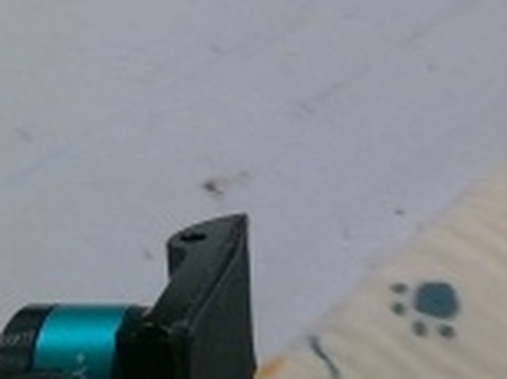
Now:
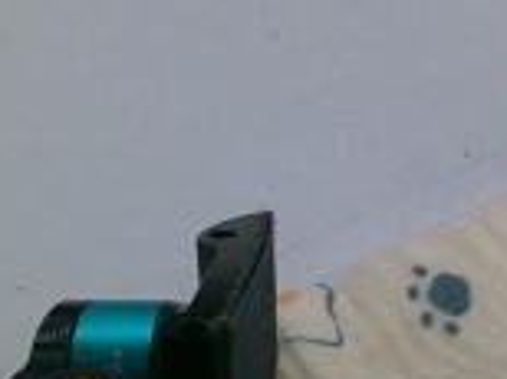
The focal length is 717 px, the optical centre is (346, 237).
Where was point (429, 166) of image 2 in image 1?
[181, 66]
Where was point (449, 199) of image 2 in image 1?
[199, 90]
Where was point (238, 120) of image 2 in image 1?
out of view
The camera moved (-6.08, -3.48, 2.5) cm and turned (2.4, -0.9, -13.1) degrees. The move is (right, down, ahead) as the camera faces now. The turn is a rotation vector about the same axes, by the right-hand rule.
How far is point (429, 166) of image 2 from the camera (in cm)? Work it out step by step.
In image 1: (181, 66)
Lens distortion: small
Without the rotation = (181, 66) rotated by (-2.4, 0.9, 13.1) degrees = (233, 67)
Disparity in x = 233 - 429 = -196 px
Pixels from centre = 233 - 346 = -113 px
Depth = (focal length * move right - pixels from centre * move ahead) / disparity = (717 * (-6.08) - (-113) * 2.5) / (-196) = (-4359.36 - (-282.5)) / (-196) = -4076.86 / (-196) = 20.8 cm
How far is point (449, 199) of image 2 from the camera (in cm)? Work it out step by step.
In image 1: (199, 90)
Lens distortion: small
Without the rotation = (199, 90) rotated by (-2.4, 0.9, 13.1) degrees = (245, 93)
Disparity in x = 245 - 449 = -204 px
Pixels from centre = 245 - 346 = -101 px
Depth = (focal length * move right - pixels from centre * move ahead) / disparity = (717 * (-6.08) - (-101) * 2.5) / (-204) = (-4359.36 - (-252.5)) / (-204) = -4106.86 / (-204) = 20.1 cm
